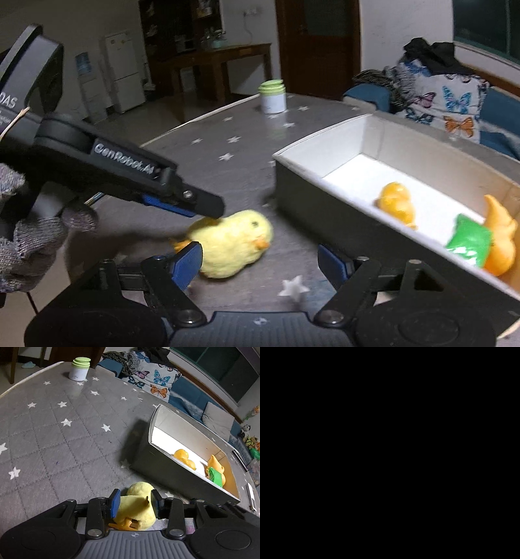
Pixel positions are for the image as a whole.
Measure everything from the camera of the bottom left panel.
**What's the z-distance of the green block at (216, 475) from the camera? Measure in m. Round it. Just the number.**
0.29

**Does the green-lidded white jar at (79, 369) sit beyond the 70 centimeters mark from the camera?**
No

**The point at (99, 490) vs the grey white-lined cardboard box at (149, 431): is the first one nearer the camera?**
Yes

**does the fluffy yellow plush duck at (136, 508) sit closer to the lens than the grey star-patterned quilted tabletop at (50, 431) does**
Yes

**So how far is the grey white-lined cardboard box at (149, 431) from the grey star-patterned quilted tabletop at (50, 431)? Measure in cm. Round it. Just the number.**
19

